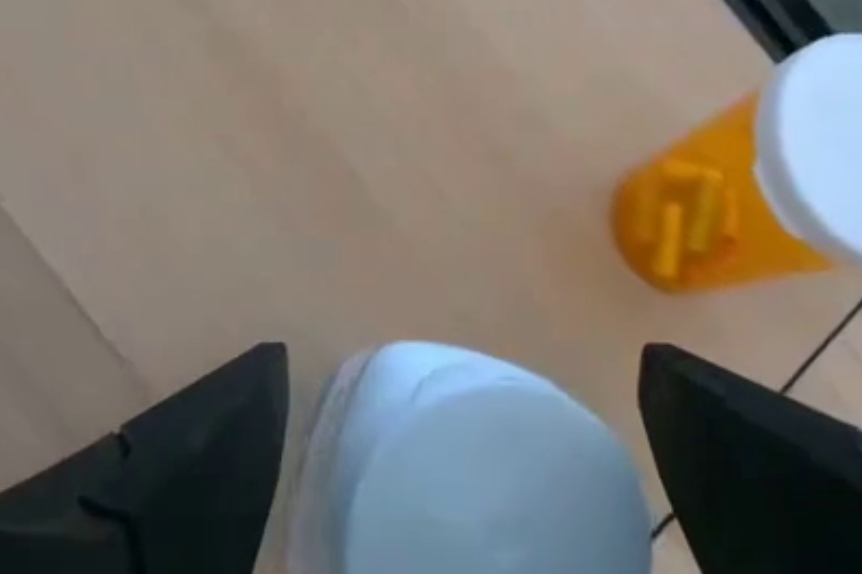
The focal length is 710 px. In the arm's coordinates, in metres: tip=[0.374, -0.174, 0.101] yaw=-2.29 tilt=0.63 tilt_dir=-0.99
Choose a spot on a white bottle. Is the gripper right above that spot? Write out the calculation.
White bottle: at (466, 484)
Going straight down, the gripper lands at: (475, 366)
Offset right in the picture ~ -0.007 m
Offset up in the picture ~ -0.015 m
Picture right, in the arm's axes = (cos(yaw), sin(yaw)) = (cos(-2.29), sin(-2.29)) = (-0.659, -0.752)
Picture up, in the arm's axes = (-sin(yaw), cos(yaw)) = (0.752, -0.659)
Move = offset right * picture right + offset up * picture up = -0.007 * (-0.659, -0.752) + (-0.015) * (0.752, -0.659) = (-0.007, 0.015) m
Goal = tip + move = (0.374, -0.174) + (-0.007, 0.015) = (0.367, -0.159) m
Distance to move = sqrt((-0.007)**2 + 0.015**2) = 0.017 m
Lined up (within 0.02 m)? 0.017 < 0.02, so yes
